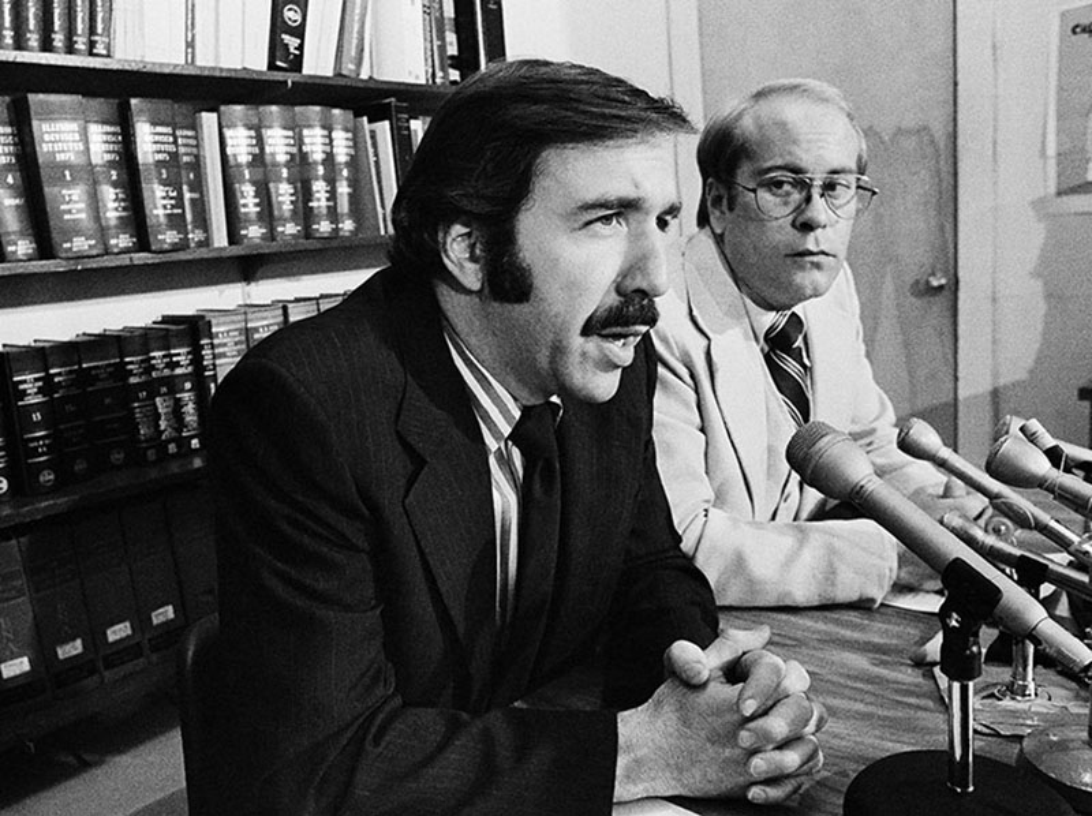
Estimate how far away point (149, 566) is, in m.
2.29
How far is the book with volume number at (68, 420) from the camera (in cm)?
213.5
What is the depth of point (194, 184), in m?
2.29
